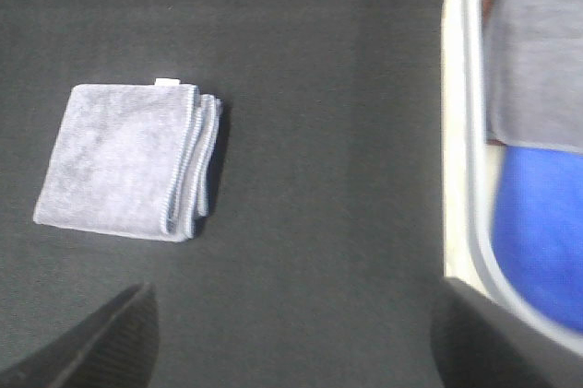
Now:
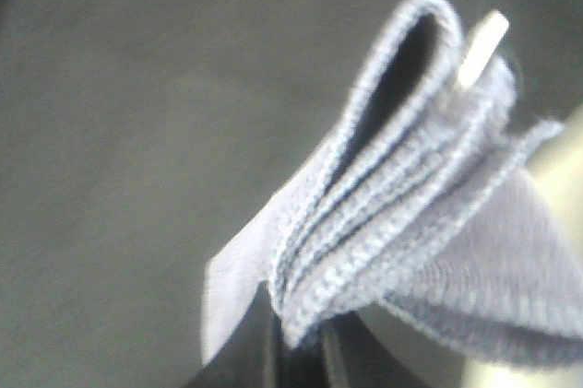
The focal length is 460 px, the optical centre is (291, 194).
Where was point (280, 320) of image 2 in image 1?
moved
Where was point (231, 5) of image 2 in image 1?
out of view
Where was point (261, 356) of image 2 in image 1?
on the gripper
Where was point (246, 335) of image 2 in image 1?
on the gripper
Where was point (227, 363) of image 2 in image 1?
on the gripper
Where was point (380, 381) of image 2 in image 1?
on the gripper
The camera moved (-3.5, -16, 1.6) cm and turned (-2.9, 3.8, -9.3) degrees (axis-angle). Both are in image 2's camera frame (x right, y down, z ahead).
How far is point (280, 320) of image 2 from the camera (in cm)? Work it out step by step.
Match in image 1: it moved, so can't triangulate
Depth ≈ 9.5 cm
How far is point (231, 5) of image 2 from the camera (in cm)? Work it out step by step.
Match in image 1: out of view, so can't triangulate
Depth ≈ 46.0 cm
